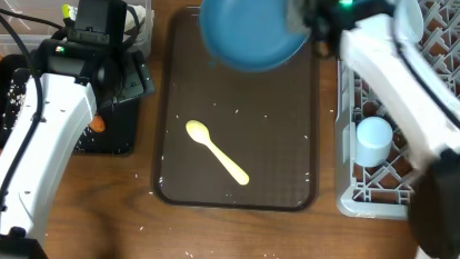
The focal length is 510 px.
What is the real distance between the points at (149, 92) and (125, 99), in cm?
4.0
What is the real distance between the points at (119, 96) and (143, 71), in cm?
5.4
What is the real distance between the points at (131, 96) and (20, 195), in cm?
30.5
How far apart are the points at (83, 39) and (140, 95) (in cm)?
14.6
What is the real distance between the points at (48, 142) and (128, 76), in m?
0.265
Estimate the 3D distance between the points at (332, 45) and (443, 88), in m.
0.149
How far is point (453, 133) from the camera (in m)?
0.473
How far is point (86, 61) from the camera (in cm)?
53.8
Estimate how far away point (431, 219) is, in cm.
48.4
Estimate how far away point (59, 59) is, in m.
0.539
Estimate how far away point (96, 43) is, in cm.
60.1
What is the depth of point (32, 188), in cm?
44.8
